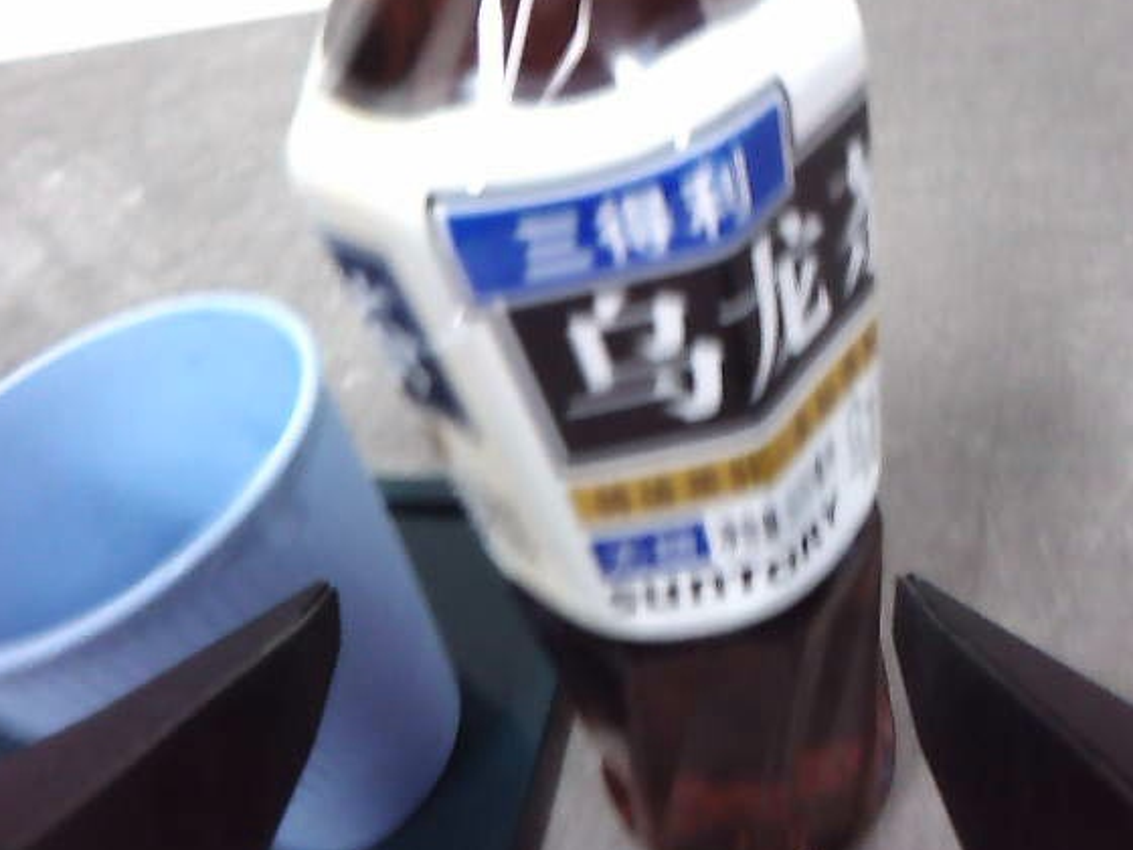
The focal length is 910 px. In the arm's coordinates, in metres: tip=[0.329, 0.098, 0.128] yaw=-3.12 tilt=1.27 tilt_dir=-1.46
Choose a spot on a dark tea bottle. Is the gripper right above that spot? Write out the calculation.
Dark tea bottle: pixel (579, 144)
Spot straight below the gripper: (622, 608)
Gap right in the picture ≈ 0.016 m (measured in the arm's xy plane; from this camera angle, the point appears left of the landing spot)
Gap up in the picture ≈ -0.004 m
Picture right, in the arm's axes = (cos(yaw), sin(yaw)) = (cos(-3.12), sin(-3.12)) = (-1.000, -0.022)
Picture up, in the arm's axes = (-sin(yaw), cos(yaw)) = (0.022, -1.000)
Move = gap right × picture right + gap up × picture up = 0.016 × (-1.000, -0.022) + (-0.004) × (0.022, -1.000) = (-0.016, 0.004) m
Target = tip + move = (0.329, 0.098) + (-0.016, 0.004) = (0.313, 0.102) m
Length of the move = √((-0.016)² + 0.004²) = 0.016 m
Lined up (within 0.02 m)? 0.016 < 0.02, so yes
